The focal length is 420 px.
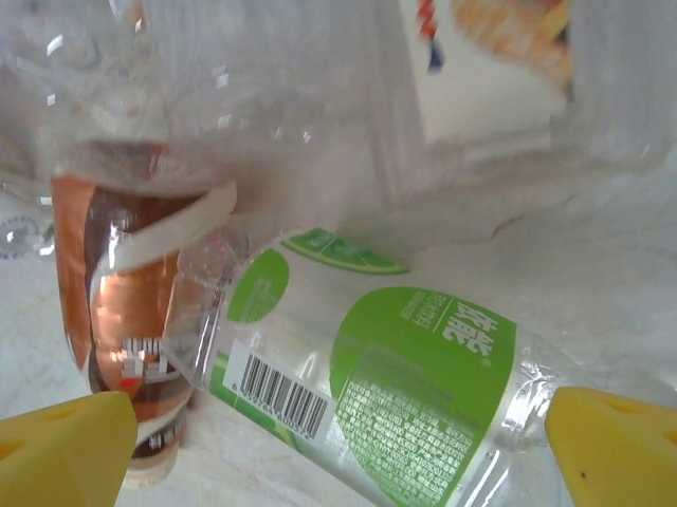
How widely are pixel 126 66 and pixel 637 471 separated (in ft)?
0.739

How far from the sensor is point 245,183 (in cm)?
17.3

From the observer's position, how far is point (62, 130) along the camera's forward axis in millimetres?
216

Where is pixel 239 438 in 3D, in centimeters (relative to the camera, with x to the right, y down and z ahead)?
(-4.5, 8.9, 20.0)

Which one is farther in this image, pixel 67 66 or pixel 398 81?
pixel 67 66

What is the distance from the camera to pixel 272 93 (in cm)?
16.0

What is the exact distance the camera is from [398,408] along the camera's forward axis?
0.300 ft

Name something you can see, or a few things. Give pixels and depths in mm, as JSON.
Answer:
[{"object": "green-labelled bottle", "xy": [402, 391], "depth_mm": 91}]

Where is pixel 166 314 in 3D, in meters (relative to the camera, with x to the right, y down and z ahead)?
(-0.054, 0.019, 0.134)

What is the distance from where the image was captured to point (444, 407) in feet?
0.289

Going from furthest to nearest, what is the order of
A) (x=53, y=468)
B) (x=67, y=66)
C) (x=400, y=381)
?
(x=67, y=66) → (x=400, y=381) → (x=53, y=468)

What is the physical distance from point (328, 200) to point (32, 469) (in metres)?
0.118

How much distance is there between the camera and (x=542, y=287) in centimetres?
13.2

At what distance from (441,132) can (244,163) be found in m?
0.109

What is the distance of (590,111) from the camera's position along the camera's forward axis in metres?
0.118

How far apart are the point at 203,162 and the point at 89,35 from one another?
3.50 inches

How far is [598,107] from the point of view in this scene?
0.117m

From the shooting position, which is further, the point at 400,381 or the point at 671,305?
the point at 671,305
